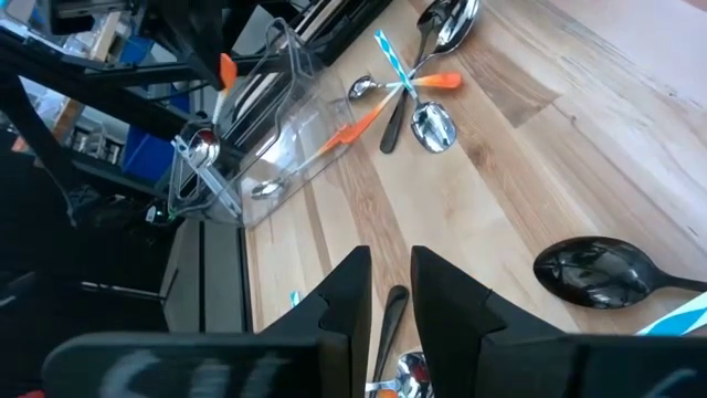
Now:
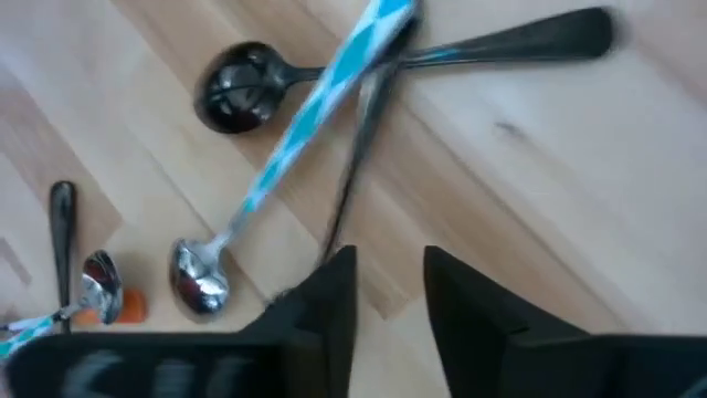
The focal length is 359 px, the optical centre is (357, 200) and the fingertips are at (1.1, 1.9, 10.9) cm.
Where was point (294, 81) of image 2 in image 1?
[663, 284]
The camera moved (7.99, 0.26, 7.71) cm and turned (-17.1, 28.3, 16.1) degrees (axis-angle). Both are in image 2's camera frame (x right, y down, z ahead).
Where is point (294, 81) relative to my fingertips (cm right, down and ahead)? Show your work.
Same point in image 1: (663, 284)
Lens distortion: small
Without the rotation = (663, 284) rotated by (17.1, -28.3, -16.1) degrees = (431, 121)
Disparity in x = 431 - 294 = 137 px
Pixels from centre = 431 - 357 = 74 px
Depth = (focal length · move right - pixels from centre · move ahead) / disparity = (359 · 7.99 - 74 · 7.71) / 137 = (2868.41 - 570.54) / 137 = 2297.87 / 137 = 16.8 cm
Right of the camera = (x - centre x) · depth / focal length = (294 - 357) · 16.8 / 359 = -2.9 cm
Down from the camera = (y - centre y) · depth / focal length = (81 - 200) · 16.8 / 359 = -5.6 cm
From the fingertips = (right, down, depth) - fingertips = (-2.9, -5.6, 16.8) - (1.1, 1.9, 10.9) = (-4.0, -7.5, 5.9) cm
Between the fingers? no
